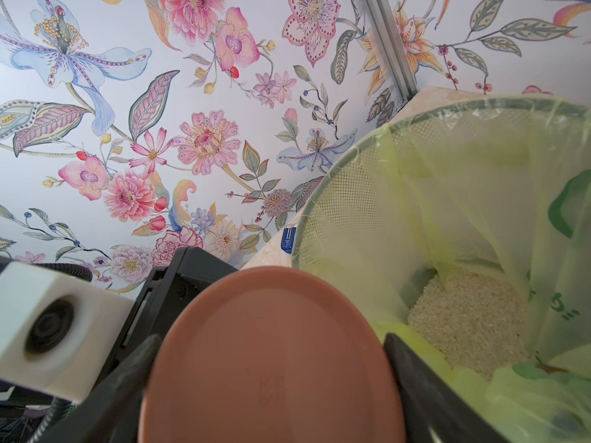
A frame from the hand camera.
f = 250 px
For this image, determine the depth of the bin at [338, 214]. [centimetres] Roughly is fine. 27
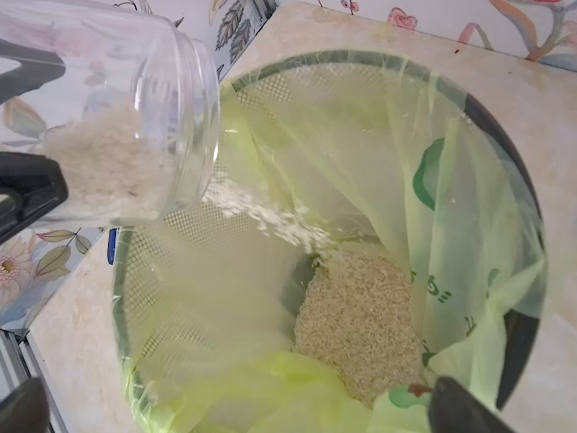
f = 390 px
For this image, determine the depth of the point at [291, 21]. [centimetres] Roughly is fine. 65
